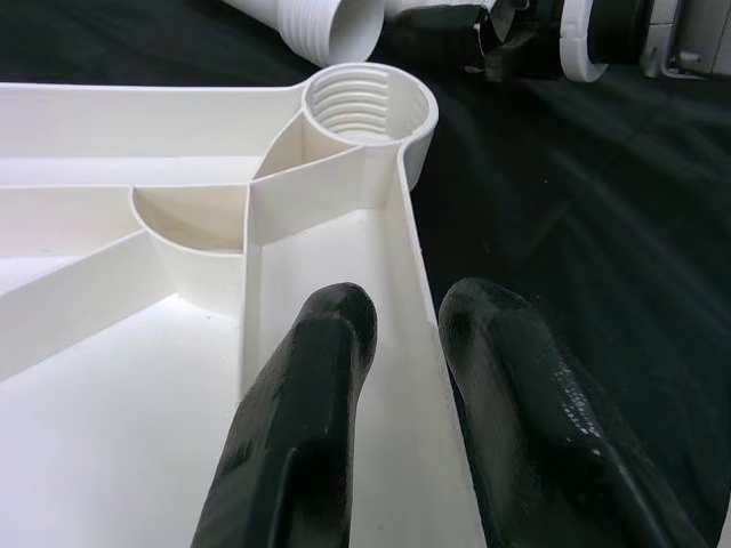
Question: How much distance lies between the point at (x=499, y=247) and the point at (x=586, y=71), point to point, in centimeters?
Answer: 10.0

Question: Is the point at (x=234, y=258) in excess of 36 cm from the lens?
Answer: No

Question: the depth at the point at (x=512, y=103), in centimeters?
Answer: 25.1

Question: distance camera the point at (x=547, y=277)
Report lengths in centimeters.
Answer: 18.5

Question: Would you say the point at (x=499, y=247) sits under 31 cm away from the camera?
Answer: Yes

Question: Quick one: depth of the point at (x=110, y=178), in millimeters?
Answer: 172

